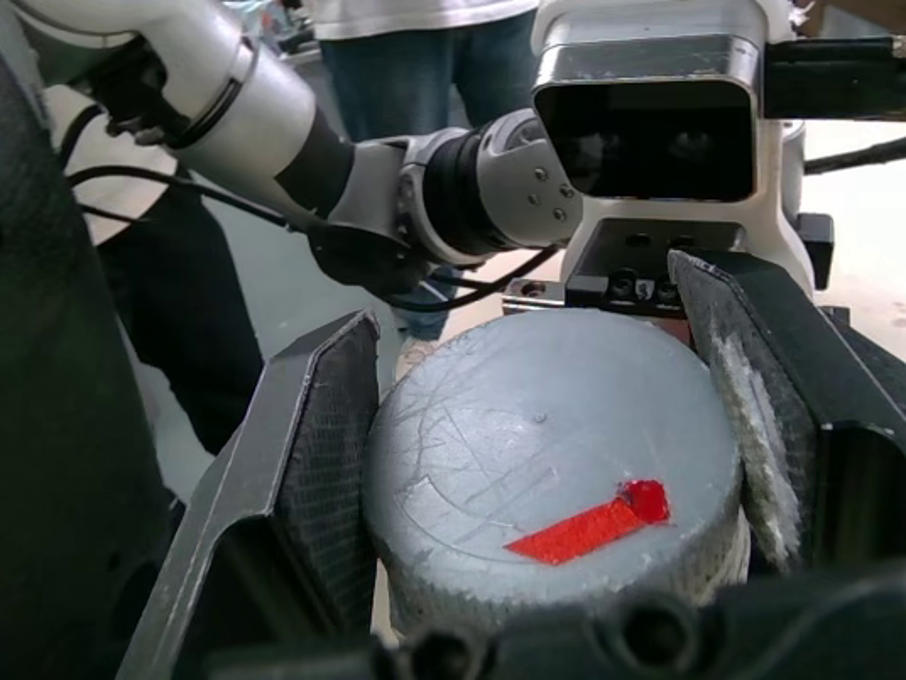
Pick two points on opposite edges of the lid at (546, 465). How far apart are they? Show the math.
Physical size ≈ 4.4 cm
Opposite edges: (364, 491), (734, 440)
Size in pixels = sqrt((734 - 364)^2 + (491 - 440)^2) = 373 px
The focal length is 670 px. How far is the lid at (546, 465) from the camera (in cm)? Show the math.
Depth = focal length * physical size / size in pixels = 670 * 4.4 / 373 = 7.9 cm
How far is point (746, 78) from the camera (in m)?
0.114
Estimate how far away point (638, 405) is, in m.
0.081
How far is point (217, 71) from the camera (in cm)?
26.9
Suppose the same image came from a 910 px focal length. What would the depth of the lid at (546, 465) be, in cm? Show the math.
Depth = focal length * physical size / size in pixels = 910 * 4.4 / 373 = 10.7 cm
